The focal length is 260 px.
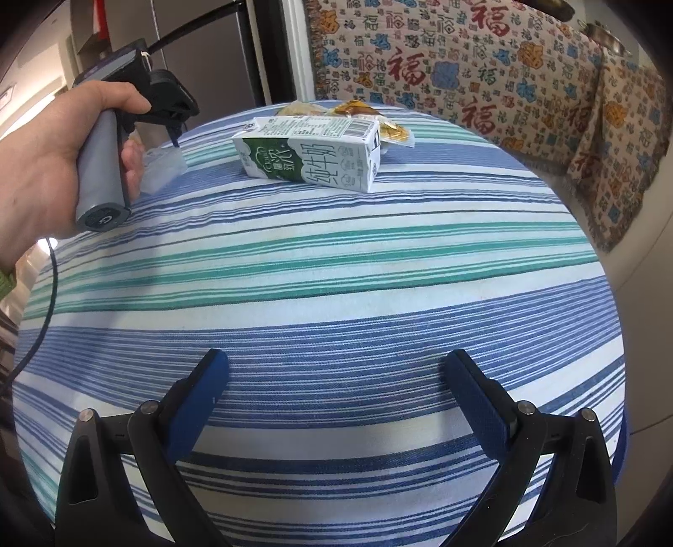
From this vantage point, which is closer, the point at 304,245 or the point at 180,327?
the point at 180,327

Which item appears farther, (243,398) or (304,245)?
(304,245)

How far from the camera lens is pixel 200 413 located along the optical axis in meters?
0.076

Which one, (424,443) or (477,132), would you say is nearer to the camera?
(424,443)

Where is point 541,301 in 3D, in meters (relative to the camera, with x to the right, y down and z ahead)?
(0.132, 0.015, 0.124)

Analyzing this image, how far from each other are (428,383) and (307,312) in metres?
0.071

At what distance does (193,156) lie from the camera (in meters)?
0.284

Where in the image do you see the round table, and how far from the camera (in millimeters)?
[379,261], 152 millimeters

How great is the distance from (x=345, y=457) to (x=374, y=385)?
0.035 m

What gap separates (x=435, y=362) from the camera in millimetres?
112

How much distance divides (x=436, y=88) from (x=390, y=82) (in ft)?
0.469

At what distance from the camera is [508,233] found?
0.161 meters

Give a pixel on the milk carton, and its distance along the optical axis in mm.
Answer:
(311, 154), 180 mm

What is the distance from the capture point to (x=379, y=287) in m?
0.141

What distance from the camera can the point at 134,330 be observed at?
0.132 meters

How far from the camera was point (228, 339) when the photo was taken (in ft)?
0.416

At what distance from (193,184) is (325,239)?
176 mm

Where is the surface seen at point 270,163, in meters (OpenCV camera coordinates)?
(-0.055, -0.099, 0.202)

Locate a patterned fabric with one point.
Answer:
[484,72]

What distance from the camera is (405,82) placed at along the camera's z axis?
0.606 meters
